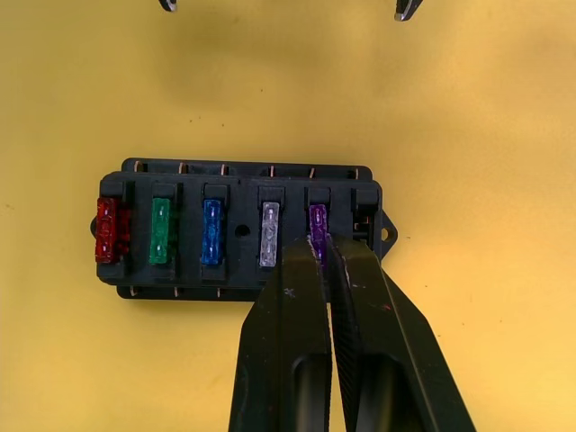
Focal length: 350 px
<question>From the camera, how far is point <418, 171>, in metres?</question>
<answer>approx. 0.128 m</answer>
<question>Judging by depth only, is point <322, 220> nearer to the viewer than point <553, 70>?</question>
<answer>yep</answer>
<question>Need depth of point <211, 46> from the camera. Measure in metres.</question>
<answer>approx. 0.126 m</answer>
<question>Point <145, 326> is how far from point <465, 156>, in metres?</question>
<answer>approx. 0.131 m</answer>
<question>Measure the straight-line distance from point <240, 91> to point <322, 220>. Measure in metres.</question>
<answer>approx. 0.057 m</answer>
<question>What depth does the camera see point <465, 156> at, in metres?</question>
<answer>approx. 0.129 m</answer>
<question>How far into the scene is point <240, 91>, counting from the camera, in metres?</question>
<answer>approx. 0.127 m</answer>
